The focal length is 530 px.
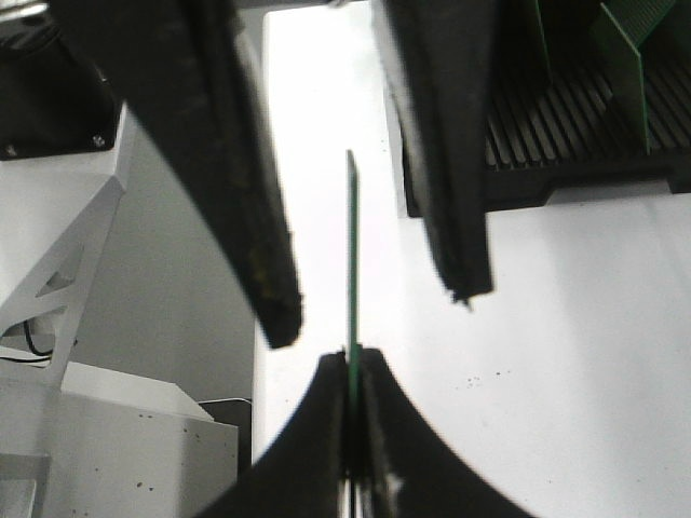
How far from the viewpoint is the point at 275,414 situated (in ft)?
0.99

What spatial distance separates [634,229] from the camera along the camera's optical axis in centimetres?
35.2

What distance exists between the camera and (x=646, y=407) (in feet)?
0.95

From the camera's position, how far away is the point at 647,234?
349mm

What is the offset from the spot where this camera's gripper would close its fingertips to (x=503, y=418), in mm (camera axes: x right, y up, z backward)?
(85, -62, -176)

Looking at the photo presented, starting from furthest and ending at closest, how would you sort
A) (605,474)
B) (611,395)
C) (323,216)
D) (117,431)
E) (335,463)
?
(117,431) > (323,216) > (611,395) > (605,474) > (335,463)

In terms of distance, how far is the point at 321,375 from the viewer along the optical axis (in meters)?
0.10

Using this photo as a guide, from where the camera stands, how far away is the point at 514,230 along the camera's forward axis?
1.175ft

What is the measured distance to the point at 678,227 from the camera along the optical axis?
350 millimetres

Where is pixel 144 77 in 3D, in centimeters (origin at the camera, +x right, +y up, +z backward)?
(-3.2, 2.7, -8.6)

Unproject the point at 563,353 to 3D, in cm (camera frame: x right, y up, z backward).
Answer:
(12.8, -6.2, -31.1)

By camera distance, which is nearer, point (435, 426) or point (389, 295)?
point (435, 426)

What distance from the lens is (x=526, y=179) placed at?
0.35 metres

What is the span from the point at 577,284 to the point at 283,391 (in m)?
0.19

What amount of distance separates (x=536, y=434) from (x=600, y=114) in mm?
218

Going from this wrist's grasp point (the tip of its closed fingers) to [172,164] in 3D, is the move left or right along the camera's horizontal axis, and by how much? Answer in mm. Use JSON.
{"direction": "left", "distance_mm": 34}

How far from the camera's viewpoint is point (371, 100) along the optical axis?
17.23 inches

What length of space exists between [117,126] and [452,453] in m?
0.43

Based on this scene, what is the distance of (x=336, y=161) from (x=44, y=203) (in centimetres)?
22.9

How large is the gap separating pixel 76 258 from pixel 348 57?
0.29 m

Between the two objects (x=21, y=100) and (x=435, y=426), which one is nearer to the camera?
(x=435, y=426)

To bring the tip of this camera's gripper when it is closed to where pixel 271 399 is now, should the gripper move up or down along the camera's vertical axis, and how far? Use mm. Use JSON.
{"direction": "down", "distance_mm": 56}

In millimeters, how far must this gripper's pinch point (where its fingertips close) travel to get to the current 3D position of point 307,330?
215

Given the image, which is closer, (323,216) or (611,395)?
(611,395)

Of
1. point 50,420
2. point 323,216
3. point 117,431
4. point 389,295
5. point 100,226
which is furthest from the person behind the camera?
point 117,431

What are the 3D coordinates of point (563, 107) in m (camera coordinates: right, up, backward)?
(0.154, 0.097, -0.374)
